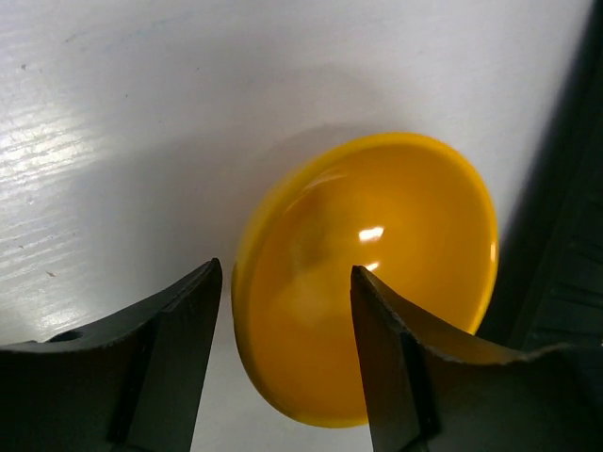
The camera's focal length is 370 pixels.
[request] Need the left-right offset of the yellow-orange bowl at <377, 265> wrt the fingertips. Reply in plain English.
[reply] 4.1 centimeters to the right to line up with the yellow-orange bowl at <377, 265>.
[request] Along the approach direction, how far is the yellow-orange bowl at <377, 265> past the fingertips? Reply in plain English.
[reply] Still 1.4 centimeters.
